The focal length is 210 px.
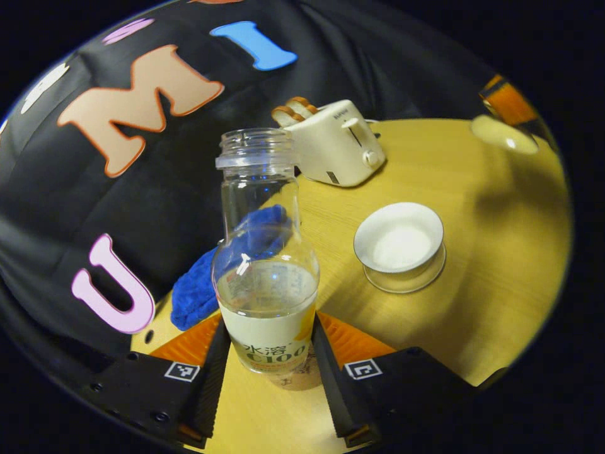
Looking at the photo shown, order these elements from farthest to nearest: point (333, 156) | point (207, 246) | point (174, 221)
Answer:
1. point (207, 246)
2. point (174, 221)
3. point (333, 156)

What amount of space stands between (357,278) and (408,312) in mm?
80

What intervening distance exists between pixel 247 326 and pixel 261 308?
19mm

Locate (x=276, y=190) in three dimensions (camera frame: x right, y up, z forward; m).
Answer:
(-0.012, 0.019, 0.089)

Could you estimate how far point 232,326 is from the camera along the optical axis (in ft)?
0.325

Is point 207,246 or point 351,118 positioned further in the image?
point 207,246

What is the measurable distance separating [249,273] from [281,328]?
3.9cm

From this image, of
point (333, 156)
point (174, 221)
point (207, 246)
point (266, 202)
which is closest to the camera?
point (266, 202)

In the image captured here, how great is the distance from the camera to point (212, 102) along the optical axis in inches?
13.62

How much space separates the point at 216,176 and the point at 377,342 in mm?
471

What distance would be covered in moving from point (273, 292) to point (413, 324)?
0.155m

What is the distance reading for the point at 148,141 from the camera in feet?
0.993

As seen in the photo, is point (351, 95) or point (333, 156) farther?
point (351, 95)

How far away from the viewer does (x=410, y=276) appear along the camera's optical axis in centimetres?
17.9

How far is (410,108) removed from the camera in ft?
1.659

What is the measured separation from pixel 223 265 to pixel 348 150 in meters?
0.300

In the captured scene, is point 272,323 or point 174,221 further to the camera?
point 174,221

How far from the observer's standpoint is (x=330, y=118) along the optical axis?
273 millimetres

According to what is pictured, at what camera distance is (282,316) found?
0.092 m

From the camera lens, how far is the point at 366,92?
48.0 cm

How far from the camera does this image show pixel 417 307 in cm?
16.3

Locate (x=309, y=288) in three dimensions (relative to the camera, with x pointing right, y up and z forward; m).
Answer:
(0.004, -0.036, 0.101)

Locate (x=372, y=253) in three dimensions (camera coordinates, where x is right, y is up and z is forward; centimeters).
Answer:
(6.9, -2.8, 18.8)
